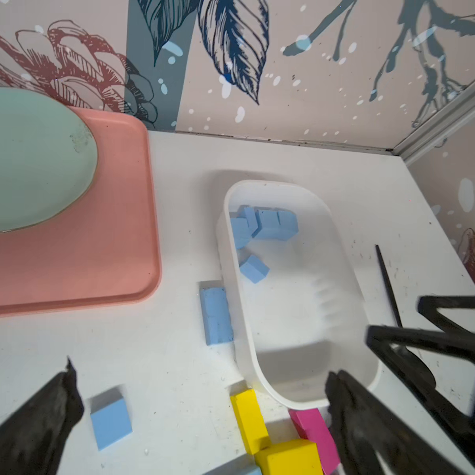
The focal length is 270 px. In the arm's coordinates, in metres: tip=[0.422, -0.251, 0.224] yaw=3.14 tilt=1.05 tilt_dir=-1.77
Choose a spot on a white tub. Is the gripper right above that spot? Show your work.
White tub: at (295, 321)
Spot straight below the gripper: (133, 397)
Error right in the picture ≈ 0.201 m
Error up in the picture ≈ 0.081 m
Picture right, in the arm's axes = (cos(yaw), sin(yaw)) = (cos(3.14), sin(3.14)) = (-1.000, 0.002)
Picture up, in the arm's axes = (-sin(yaw), cos(yaw)) = (-0.002, -1.000)
Move = error right × picture right + error up × picture up = 0.201 × (-1.000, 0.002) + 0.081 × (-0.002, -1.000) = (-0.201, -0.081) m
New position = tip + move = (0.422, -0.251) + (-0.201, -0.081) = (0.221, -0.332) m
Length of the move = √((-0.201)² + (-0.081)²) = 0.217 m
Lined up (within 0.02 m)? 0.217 ≥ 0.02, so no
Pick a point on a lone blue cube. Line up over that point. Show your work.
Lone blue cube: at (111, 418)
Spot straight below the gripper: (133, 397)
Error right in the picture ≈ -0.019 m
Error up in the picture ≈ -0.016 m
Picture right, in the arm's axes = (cos(yaw), sin(yaw)) = (cos(3.14), sin(3.14)) = (-1.000, 0.002)
Picture up, in the arm's axes = (-sin(yaw), cos(yaw)) = (-0.002, -1.000)
Move = error right × picture right + error up × picture up = -0.019 × (-1.000, 0.002) + (-0.016) × (-0.002, -1.000) = (0.019, 0.016) m
New position = tip + move = (0.422, -0.251) + (0.019, 0.016) = (0.441, -0.235) m
Length of the move = √(0.019² + 0.016²) = 0.025 m
Lined up before moving (within 0.02 m)? 0.025 ≥ 0.02, so no
